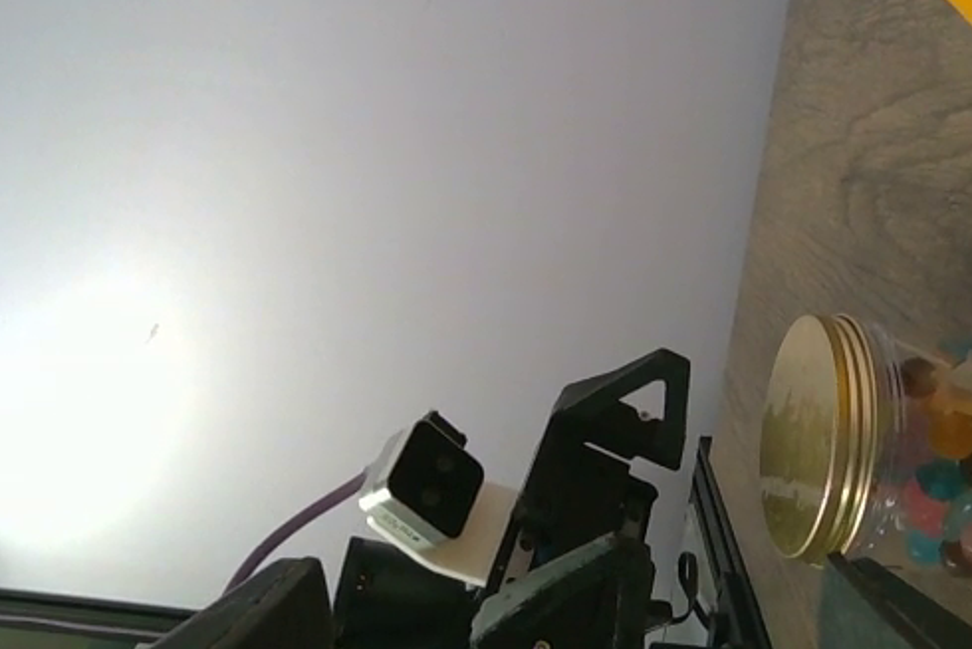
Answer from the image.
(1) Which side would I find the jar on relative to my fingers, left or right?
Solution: Right.
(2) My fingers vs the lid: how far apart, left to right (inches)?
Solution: 3 inches right.
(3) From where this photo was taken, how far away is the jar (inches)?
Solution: Approximately 9 inches.
